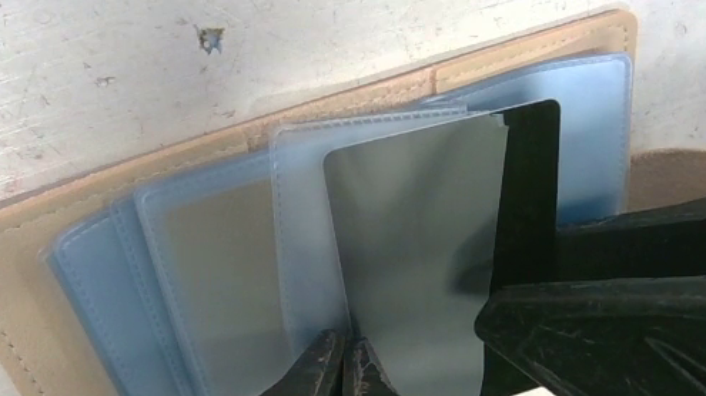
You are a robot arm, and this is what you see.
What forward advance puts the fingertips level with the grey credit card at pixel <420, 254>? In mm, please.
16 mm ahead.
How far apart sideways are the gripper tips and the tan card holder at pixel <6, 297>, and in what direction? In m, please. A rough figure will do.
0.06 m to the left to line up with the tan card holder at pixel <6, 297>.
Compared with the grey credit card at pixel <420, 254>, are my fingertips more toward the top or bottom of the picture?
The fingertips are nearer the bottom of the picture than the grey credit card at pixel <420, 254>.
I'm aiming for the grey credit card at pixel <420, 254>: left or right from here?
Right, as far as I can tell.
